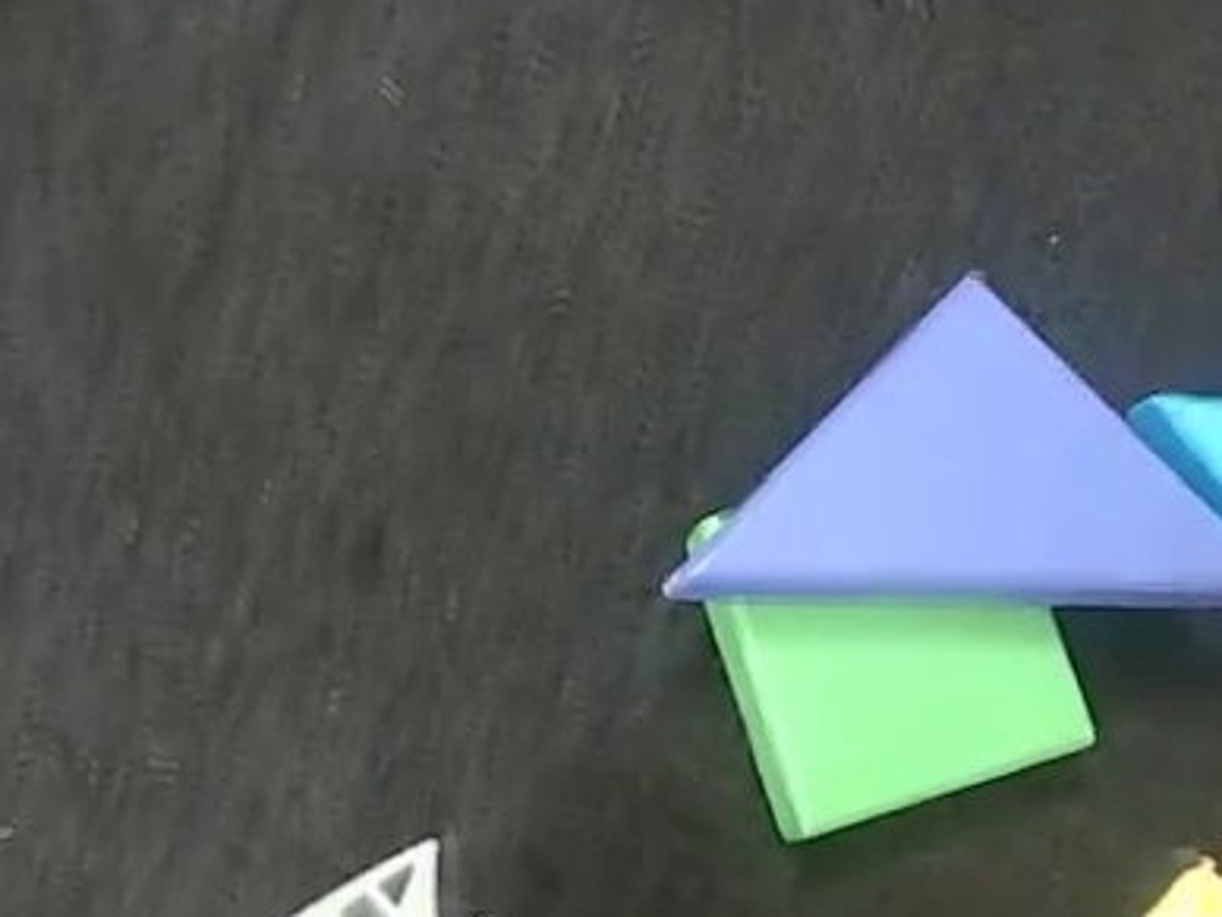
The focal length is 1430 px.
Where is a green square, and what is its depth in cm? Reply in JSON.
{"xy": [899, 710], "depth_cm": 15.0}
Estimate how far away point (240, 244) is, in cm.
16.1
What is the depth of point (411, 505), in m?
0.16
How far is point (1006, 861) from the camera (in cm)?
15.8
